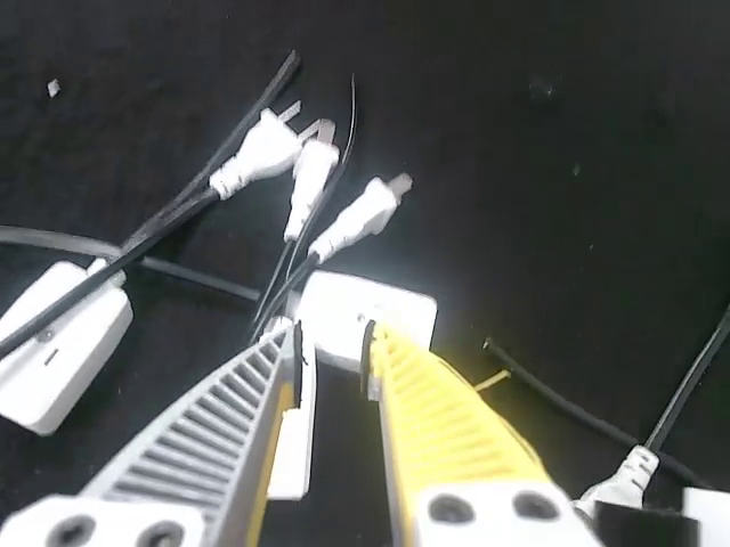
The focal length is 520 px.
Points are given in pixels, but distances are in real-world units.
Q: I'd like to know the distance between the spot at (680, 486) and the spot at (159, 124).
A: 26.0 centimetres
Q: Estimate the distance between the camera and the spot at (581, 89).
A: 28.3 centimetres
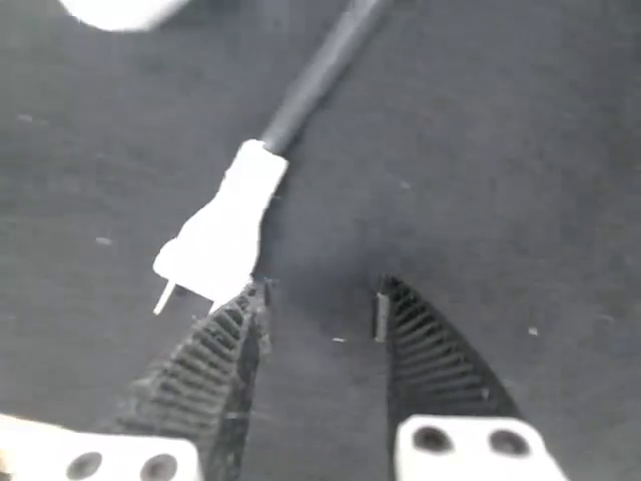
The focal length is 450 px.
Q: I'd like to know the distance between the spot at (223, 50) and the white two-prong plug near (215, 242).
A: 4.7 centimetres
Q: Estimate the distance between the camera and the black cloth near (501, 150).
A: 11.5 centimetres
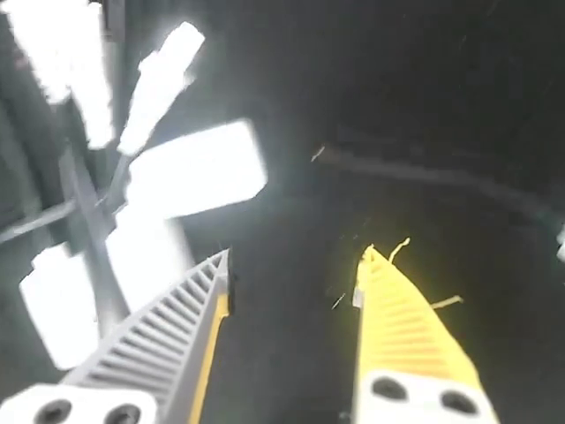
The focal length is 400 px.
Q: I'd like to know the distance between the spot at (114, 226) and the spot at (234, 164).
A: 6.4 centimetres
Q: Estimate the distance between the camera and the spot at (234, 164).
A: 18.3 centimetres
